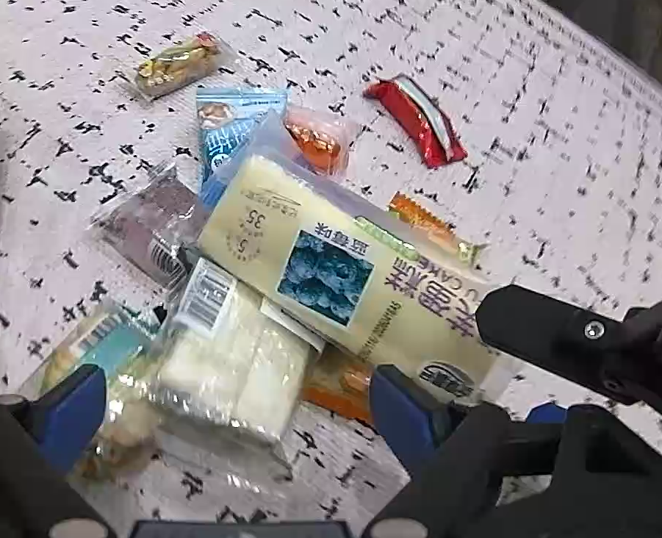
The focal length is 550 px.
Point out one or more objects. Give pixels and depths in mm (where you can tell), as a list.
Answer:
- blueberry cake pack (319,261): 181 mm
- clear-wrapped white cake (238,364)

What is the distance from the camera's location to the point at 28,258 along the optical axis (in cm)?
20.5

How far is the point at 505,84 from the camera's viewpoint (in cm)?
34.7

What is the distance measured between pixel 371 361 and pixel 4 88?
0.759ft

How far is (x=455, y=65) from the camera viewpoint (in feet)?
1.125

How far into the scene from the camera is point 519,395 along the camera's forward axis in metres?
0.229

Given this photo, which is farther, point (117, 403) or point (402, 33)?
point (402, 33)

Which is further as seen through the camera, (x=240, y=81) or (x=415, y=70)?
(x=415, y=70)

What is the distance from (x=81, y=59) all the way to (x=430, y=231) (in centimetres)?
20.7

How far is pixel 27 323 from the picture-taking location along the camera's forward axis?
191 mm

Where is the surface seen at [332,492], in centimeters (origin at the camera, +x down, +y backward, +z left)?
(8.1, -18.7, -0.3)

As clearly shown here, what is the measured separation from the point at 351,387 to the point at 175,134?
0.495ft

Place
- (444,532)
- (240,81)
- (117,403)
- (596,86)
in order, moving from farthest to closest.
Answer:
(596,86) → (240,81) → (117,403) → (444,532)

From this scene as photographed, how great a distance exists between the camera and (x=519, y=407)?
0.740 feet

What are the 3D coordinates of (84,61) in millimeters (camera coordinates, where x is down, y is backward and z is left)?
(-115, -264, 133)

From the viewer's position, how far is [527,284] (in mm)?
261

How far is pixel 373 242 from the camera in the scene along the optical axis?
0.176 m
